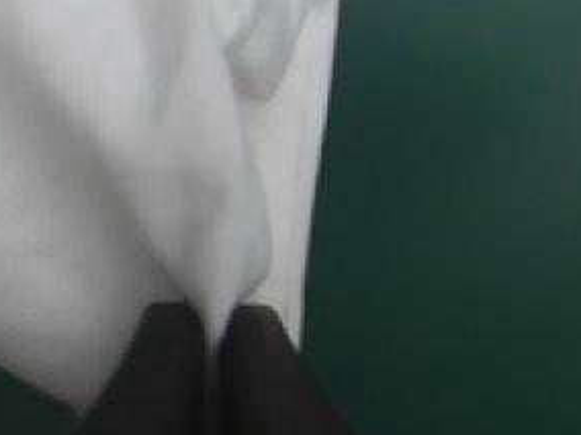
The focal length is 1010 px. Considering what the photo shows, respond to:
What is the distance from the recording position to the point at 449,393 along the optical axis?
7.47 inches

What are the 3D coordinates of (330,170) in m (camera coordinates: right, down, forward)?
(0.007, -0.008, 0.176)

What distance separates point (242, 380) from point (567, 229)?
0.097m

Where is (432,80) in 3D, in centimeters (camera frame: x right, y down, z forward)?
(2.4, -2.3, 17.2)

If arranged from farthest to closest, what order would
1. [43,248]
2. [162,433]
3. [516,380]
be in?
1. [516,380]
2. [43,248]
3. [162,433]

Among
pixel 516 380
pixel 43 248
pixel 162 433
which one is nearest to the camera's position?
pixel 162 433

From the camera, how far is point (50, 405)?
180 mm

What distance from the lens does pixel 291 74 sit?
0.157 meters

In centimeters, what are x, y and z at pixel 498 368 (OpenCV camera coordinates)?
(3.7, 2.6, 18.9)

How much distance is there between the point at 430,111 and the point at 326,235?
0.028m

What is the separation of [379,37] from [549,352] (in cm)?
6.4

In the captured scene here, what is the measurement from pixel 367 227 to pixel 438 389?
1.31 inches

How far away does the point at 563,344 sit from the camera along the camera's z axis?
0.615 feet

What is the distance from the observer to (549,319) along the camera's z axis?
7.32 inches

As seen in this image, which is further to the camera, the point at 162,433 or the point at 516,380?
the point at 516,380

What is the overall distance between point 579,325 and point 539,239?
0.018m

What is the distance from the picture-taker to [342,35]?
16.9 cm

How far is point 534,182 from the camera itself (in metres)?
0.178

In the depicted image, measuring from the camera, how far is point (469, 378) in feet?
0.620

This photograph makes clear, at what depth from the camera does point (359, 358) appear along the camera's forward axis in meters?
0.187

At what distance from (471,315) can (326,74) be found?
0.172ft

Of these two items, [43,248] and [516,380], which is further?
[516,380]
